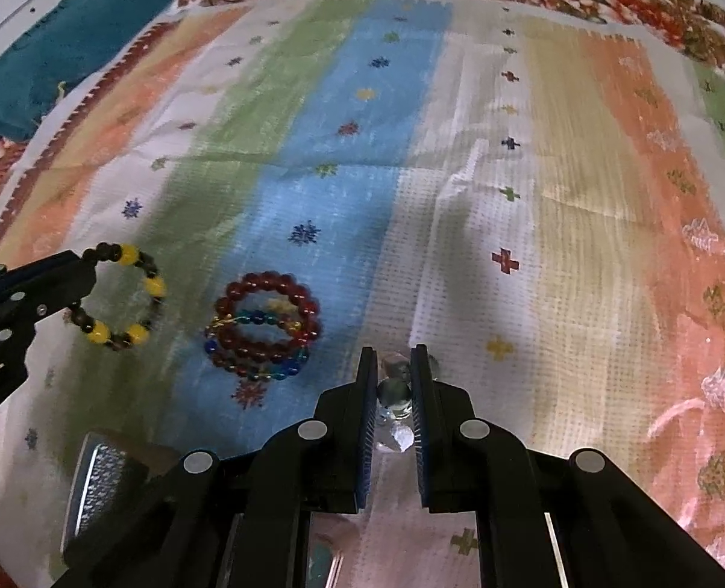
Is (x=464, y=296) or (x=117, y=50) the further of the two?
(x=117, y=50)

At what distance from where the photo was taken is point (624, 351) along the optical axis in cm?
19.2

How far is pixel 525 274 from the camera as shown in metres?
0.221

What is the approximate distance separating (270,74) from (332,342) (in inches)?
12.63

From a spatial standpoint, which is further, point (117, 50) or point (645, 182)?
point (117, 50)

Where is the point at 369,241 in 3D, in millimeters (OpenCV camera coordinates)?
(5, -35, 249)

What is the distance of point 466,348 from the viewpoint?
20.8 centimetres

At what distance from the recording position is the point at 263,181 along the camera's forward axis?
287 mm

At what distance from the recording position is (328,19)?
408 mm

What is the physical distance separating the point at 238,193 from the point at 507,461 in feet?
0.925

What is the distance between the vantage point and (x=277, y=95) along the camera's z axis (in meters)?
0.341

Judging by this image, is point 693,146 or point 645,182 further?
point 693,146

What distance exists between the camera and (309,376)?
216 mm

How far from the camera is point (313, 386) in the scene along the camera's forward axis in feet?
0.701

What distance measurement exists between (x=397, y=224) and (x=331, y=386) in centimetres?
11.7

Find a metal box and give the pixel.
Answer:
[99,487]

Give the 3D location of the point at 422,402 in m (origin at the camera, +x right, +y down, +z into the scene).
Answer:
(0.015, 0.028, 0.091)

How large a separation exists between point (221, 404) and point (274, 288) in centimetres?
8.4
